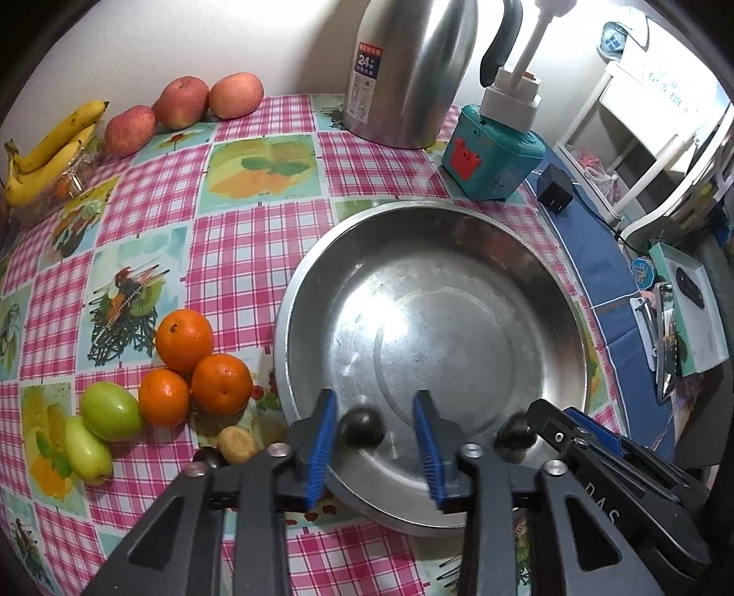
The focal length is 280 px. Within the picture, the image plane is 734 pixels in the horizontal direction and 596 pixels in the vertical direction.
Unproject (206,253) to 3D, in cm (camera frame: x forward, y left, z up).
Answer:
(19.1, 13.1, 5.5)

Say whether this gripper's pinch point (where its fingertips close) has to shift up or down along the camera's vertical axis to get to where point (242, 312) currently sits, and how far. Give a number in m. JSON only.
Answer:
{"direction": "up", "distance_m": 0.042}

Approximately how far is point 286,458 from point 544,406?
0.469ft

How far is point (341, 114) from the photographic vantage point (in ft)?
0.987

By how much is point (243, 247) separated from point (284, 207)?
0.052 meters

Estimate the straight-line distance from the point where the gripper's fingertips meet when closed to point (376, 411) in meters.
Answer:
0.037

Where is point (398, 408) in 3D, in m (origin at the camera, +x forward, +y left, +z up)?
(0.178, -0.017, -0.056)

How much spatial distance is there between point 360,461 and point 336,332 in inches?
3.32

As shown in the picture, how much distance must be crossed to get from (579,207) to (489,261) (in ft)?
0.932

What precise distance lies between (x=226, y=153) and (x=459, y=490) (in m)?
0.335

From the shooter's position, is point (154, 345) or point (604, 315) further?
point (604, 315)

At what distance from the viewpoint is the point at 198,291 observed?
0.589ft

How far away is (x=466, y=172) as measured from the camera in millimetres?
251

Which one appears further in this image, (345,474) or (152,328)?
(152,328)

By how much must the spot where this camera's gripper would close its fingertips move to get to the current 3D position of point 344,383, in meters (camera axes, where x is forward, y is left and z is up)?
(0.046, 0.017, -0.004)

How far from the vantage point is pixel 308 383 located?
154 mm

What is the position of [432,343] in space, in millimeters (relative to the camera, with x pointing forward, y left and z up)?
(200, -43, -14)

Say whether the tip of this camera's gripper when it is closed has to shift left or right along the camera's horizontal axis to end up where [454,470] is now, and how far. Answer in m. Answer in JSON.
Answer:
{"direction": "right", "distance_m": 0.024}

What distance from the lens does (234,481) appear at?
65mm

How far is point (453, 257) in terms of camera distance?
0.226 meters

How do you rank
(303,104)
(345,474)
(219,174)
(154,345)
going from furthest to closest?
1. (303,104)
2. (219,174)
3. (154,345)
4. (345,474)

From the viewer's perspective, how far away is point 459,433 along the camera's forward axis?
88mm

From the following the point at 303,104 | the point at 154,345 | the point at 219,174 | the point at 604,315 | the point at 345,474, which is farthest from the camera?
the point at 303,104

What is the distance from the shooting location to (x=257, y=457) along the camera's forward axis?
7.1cm

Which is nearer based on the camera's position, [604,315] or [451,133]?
[604,315]

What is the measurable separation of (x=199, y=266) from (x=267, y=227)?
0.064 metres

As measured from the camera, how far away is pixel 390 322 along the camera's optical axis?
0.653ft
